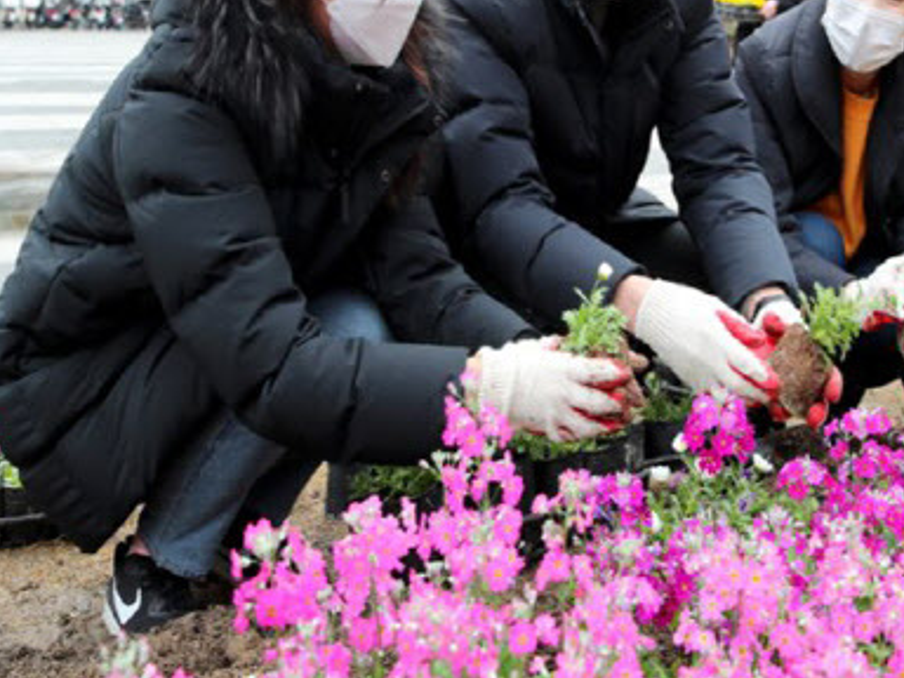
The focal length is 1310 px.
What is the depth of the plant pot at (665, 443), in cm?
245.3
